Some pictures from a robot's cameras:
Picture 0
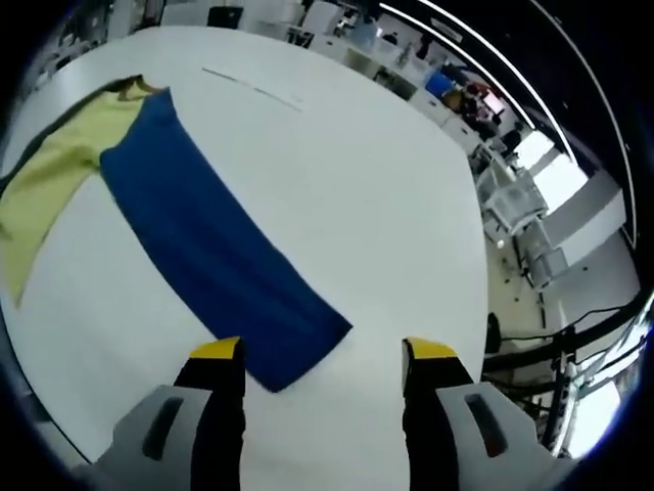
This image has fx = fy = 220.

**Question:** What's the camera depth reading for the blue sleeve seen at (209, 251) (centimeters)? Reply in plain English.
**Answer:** From where the picture was taken, the blue sleeve seen at (209, 251) is about 15.8cm away.

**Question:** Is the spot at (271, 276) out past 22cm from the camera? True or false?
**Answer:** False.

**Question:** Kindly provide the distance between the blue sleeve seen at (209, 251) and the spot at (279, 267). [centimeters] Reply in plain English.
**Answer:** The spot at (279, 267) lies at a distance from the blue sleeve seen at (209, 251) of about 6.0cm.

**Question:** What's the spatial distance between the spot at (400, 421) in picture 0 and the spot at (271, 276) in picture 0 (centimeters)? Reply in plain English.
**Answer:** A string stretched from the spot at (400, 421) in picture 0 to the spot at (271, 276) in picture 0 would measure 18.6cm.

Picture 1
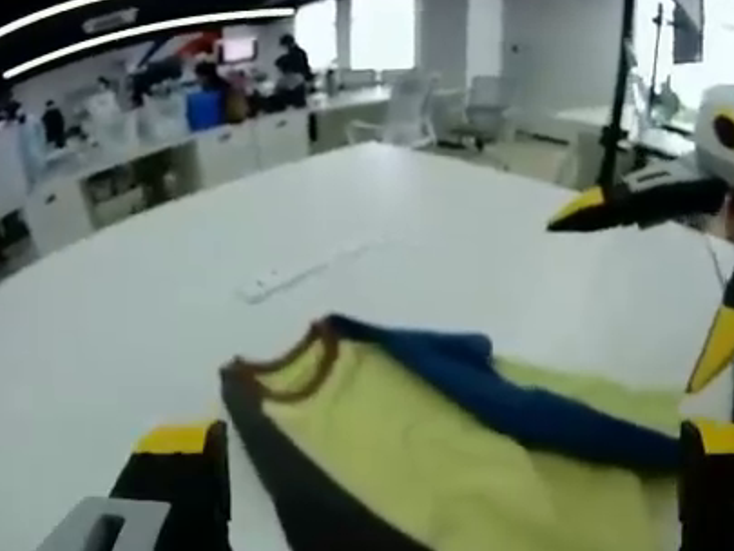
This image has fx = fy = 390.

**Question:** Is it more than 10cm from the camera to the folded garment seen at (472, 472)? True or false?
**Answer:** True.

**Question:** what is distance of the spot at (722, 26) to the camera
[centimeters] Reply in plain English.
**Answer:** The spot at (722, 26) has a depth from the camera of 200.1cm.

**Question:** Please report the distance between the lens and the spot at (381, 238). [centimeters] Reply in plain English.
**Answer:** From the viewpoint of this photo, the spot at (381, 238) is 65.3cm away.

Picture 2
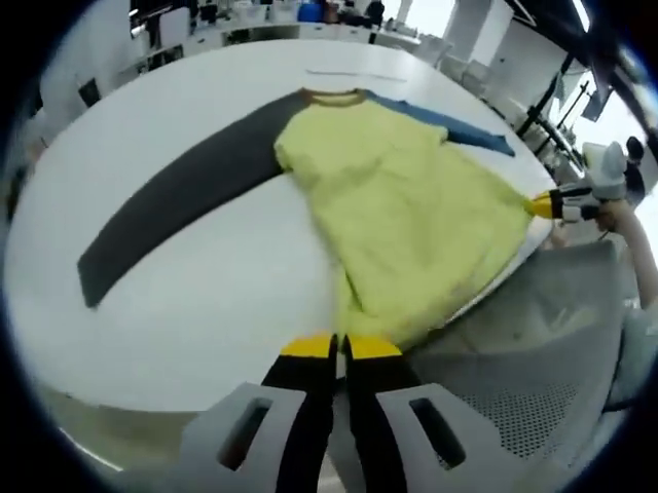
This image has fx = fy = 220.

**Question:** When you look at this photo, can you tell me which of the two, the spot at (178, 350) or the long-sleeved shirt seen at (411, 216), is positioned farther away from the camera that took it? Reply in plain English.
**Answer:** When the spot at (178, 350) and the long-sleeved shirt seen at (411, 216) are compared by camera distance, the farther is the long-sleeved shirt seen at (411, 216).

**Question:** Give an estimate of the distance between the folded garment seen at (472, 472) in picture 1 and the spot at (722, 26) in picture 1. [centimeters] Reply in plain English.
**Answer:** The folded garment seen at (472, 472) in picture 1 and the spot at (722, 26) in picture 1 sit about 471.8cm from each other.

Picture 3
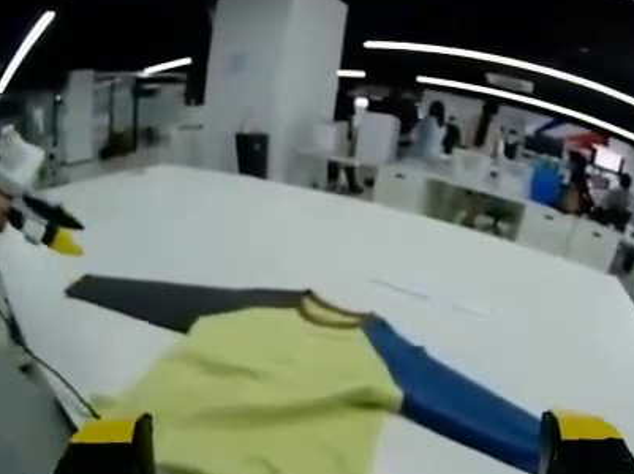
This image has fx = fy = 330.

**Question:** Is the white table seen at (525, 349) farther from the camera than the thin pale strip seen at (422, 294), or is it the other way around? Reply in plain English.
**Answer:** Of the white table seen at (525, 349) and the thin pale strip seen at (422, 294), the more distant from the viewpoint is the thin pale strip.

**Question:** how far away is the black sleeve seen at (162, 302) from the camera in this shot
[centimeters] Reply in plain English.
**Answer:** Measured from the camera, the black sleeve seen at (162, 302) is 52.2cm away.

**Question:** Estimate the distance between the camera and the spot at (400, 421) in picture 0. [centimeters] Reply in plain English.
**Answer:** The spot at (400, 421) in picture 0 sits 14.6cm from the camera.

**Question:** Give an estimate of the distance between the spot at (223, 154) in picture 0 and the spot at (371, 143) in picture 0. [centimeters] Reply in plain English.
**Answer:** The actual distance between the spot at (223, 154) in picture 0 and the spot at (371, 143) in picture 0 is close to 25.9cm.

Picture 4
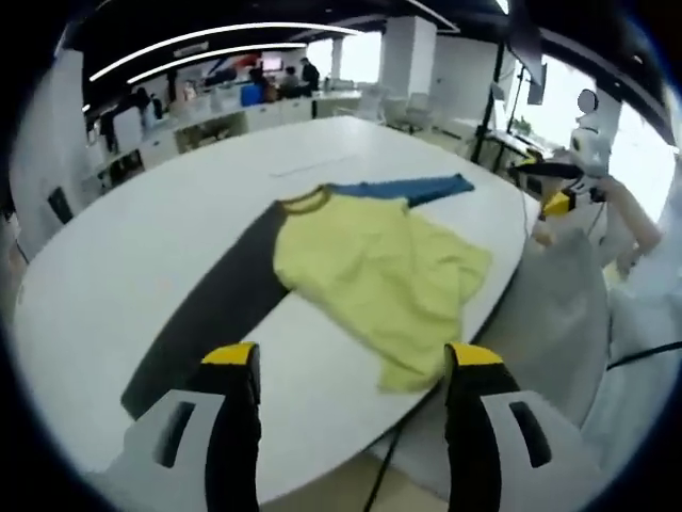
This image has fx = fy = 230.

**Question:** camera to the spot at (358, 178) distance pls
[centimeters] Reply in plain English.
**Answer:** The spot at (358, 178) sits 57.5cm from the camera.

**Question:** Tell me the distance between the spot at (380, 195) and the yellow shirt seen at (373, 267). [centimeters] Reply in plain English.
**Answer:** The actual distance between the spot at (380, 195) and the yellow shirt seen at (373, 267) is close to 22.5cm.

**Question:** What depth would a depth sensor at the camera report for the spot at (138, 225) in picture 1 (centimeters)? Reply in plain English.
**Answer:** The range from the camera to the spot at (138, 225) in picture 1 is 83.2cm.

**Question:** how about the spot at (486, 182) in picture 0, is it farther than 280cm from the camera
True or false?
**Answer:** False.

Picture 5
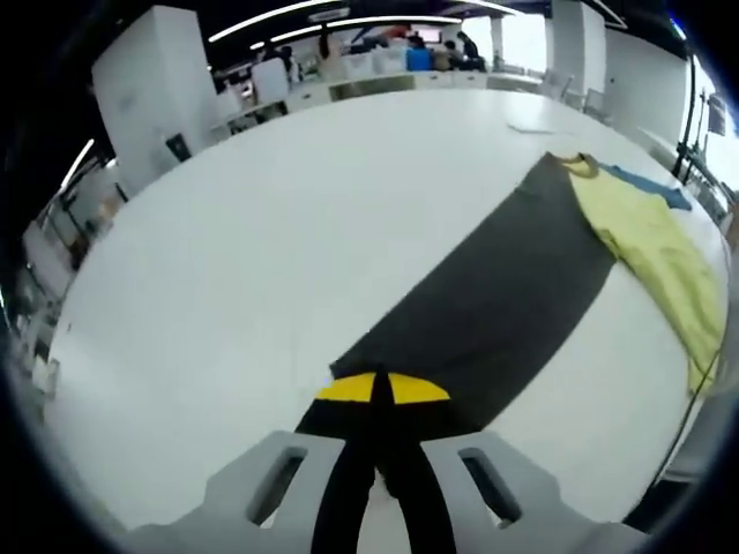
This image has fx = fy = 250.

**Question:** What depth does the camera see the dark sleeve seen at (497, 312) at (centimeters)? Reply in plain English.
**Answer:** The distance from the camera to the dark sleeve seen at (497, 312) comes out to 15.5cm.

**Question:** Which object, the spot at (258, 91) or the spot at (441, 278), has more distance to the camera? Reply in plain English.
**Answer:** Looking at the spot at (258, 91) and the spot at (441, 278), the one further back is the spot at (258, 91).

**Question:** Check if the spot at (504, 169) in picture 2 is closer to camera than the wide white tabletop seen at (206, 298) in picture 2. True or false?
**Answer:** False.

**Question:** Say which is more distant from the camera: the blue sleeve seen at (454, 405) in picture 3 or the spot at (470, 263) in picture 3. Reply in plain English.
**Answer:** Of the blue sleeve seen at (454, 405) in picture 3 and the spot at (470, 263) in picture 3, the camera is farther from the spot at (470, 263) in picture 3.

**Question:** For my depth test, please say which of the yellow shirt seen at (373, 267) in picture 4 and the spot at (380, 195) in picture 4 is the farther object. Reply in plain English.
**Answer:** From the camera's viewpoint, the farther of the yellow shirt seen at (373, 267) in picture 4 and the spot at (380, 195) in picture 4 is the spot at (380, 195) in picture 4.

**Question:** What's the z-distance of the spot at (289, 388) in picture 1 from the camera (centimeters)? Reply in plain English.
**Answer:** The distance from the camera to the spot at (289, 388) in picture 1 comes out to 37.4cm.

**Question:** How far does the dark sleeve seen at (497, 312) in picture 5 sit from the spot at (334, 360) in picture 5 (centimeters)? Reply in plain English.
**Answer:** A straight line from the spot at (334, 360) in picture 5 to the dark sleeve seen at (497, 312) in picture 5 would be 11.6cm long.

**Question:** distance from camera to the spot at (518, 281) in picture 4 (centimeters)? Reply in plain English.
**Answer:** From the lens, the spot at (518, 281) in picture 4 is about 33.9cm away.

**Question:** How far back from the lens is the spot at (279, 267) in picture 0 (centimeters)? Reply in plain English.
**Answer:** The distance from the camera to the spot at (279, 267) in picture 0 comes out to 17.8cm.

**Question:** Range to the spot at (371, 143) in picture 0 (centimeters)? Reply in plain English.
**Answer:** In camera coordinates, the spot at (371, 143) in picture 0 has a depth of 35.6cm.

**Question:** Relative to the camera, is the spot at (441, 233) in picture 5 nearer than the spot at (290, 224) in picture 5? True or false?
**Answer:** True.

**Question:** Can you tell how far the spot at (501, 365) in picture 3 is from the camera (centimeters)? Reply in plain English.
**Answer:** Relative to the camera, the spot at (501, 365) in picture 3 sits at a depth of 42.9cm.

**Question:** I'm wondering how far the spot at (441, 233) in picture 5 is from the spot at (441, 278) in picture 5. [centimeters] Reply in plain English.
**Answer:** Measured point to point, the spot at (441, 278) in picture 5 and the spot at (441, 233) in picture 5 are 5.2cm apart.

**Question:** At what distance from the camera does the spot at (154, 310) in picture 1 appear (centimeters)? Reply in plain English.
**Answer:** The picture puts the spot at (154, 310) in picture 1 at a depth of 51.8cm.

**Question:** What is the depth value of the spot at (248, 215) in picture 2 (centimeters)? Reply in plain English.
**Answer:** The distance from the camera to the spot at (248, 215) in picture 2 comes out to 20.6cm.

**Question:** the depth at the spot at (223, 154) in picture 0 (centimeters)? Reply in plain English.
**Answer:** The depth of the spot at (223, 154) in picture 0 is 21.6cm.

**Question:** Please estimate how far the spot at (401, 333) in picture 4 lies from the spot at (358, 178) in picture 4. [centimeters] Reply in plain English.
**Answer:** In the real scene, the spot at (401, 333) in picture 4 and the spot at (358, 178) in picture 4 are separated by 43.0cm, point to point.

